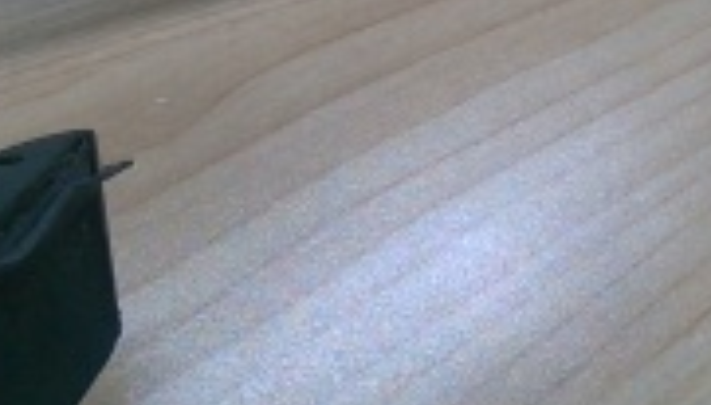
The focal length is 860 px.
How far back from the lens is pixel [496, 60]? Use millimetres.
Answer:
159 mm
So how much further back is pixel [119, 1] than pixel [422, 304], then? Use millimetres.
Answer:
25 mm
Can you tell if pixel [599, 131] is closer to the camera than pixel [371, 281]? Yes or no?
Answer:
No
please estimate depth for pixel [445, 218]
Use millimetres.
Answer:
138 mm
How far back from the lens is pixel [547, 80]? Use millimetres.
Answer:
158 mm
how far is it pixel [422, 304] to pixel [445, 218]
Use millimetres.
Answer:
16 mm
